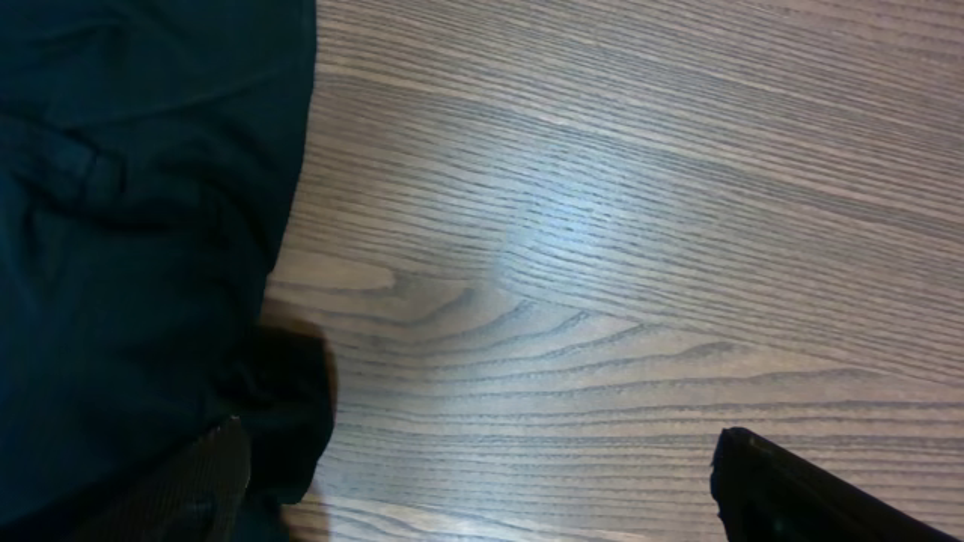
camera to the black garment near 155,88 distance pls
0.208m.
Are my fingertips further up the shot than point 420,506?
Yes.
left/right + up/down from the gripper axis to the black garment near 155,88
Left: 0.141m / up: 0.052m.
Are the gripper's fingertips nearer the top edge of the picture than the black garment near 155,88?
No.
